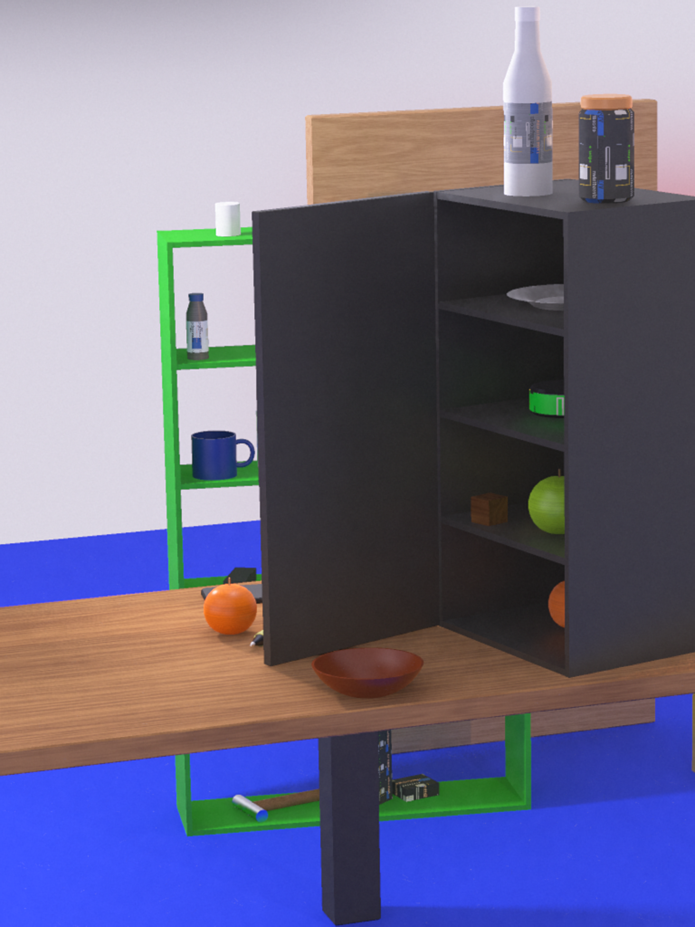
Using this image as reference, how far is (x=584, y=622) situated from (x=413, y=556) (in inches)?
11.44

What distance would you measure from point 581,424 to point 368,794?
73.21 inches

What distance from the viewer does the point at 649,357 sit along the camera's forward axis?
333.0 centimetres

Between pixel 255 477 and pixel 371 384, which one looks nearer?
pixel 371 384

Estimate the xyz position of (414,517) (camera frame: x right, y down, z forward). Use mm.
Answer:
(86, 69, 3531)

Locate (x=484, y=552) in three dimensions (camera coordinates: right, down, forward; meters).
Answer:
(0.180, 0.117, 3.601)

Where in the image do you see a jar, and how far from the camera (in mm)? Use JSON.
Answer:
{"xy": [606, 148], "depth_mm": 3291}

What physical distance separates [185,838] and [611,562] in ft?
7.727

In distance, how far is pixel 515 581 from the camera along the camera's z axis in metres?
3.636

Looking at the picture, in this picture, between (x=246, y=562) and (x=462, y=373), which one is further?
(x=246, y=562)

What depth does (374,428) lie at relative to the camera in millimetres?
3465

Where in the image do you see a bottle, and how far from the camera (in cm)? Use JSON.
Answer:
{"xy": [528, 112], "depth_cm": 337.8}

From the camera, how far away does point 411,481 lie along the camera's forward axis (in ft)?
11.542

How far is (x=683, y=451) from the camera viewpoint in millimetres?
3384

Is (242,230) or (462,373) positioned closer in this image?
(462,373)

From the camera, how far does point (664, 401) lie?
3354mm

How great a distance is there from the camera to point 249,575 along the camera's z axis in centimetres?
553.0

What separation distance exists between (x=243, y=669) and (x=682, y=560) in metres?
0.564

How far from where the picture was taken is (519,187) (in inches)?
133.86
